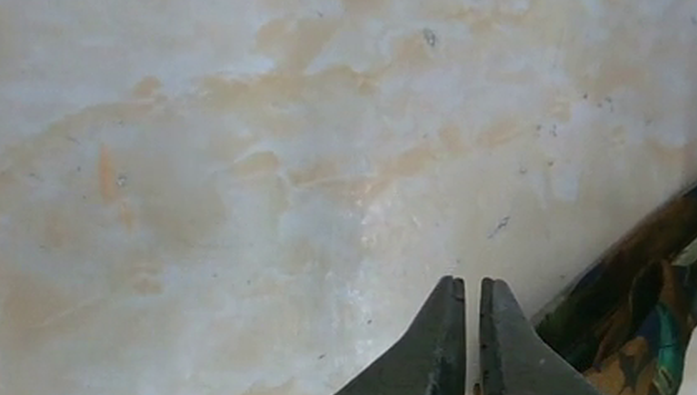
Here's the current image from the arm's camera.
which of the point at 493,130 and the point at 185,2 does the camera see from farther away
=> point at 493,130
The point at 7,324 — depth, in centimetres? Just the number.
=> 19.7
How far off is the point at 658,248 from whoever took this picture, in centimetres? Just the number.
=> 26.3
What is the direct line distance between the point at 687,239 and the point at 658,248, in centimetres? Just the number.
=> 1.4
